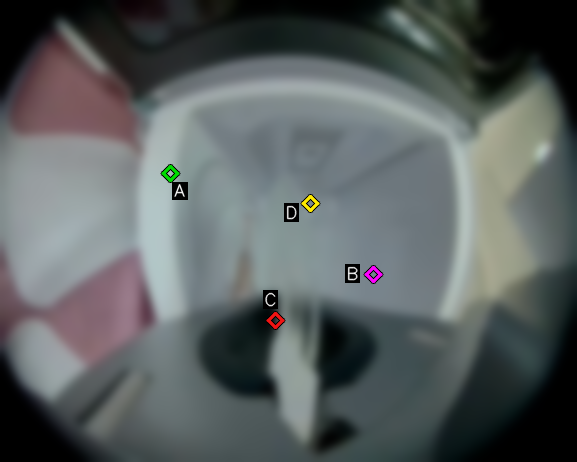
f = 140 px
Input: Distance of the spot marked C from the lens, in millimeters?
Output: approximately 96 mm
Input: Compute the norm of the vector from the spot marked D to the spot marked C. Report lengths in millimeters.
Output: approximately 262 mm
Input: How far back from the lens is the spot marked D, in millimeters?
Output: approximately 312 mm
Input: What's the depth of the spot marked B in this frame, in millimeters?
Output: approximately 205 mm
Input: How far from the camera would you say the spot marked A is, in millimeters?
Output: approximately 66 mm
